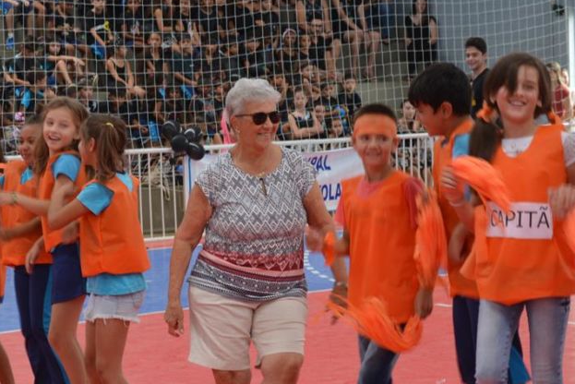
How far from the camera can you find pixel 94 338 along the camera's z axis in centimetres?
636

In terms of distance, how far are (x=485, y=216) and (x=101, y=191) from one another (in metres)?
2.00

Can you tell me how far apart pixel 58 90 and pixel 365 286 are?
13.8m

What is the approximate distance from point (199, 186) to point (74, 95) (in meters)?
12.6

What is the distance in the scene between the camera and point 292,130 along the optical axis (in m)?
19.7

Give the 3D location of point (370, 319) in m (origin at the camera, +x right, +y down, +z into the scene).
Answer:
(0.33, 0.50, 5.54)

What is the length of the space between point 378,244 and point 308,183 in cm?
61

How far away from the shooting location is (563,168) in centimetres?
512

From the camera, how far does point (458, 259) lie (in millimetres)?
5637

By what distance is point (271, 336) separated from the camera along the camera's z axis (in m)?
6.00

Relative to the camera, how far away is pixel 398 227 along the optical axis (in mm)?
5660

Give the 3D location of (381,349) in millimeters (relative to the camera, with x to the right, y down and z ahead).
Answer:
(376, 630, 5616)

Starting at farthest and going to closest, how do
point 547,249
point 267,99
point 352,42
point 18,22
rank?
point 352,42 > point 18,22 > point 267,99 > point 547,249

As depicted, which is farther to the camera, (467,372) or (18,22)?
(18,22)

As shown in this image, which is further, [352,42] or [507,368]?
[352,42]

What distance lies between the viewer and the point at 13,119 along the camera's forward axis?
711 inches

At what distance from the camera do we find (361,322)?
18.2 feet

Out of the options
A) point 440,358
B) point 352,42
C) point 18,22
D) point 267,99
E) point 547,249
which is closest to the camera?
point 547,249

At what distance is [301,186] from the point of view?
20.1 feet

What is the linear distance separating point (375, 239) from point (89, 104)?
45.3 feet

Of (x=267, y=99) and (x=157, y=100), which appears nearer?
(x=267, y=99)

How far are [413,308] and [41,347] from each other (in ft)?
7.96

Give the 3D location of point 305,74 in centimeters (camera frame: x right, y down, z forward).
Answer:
(28, -178, 2130)
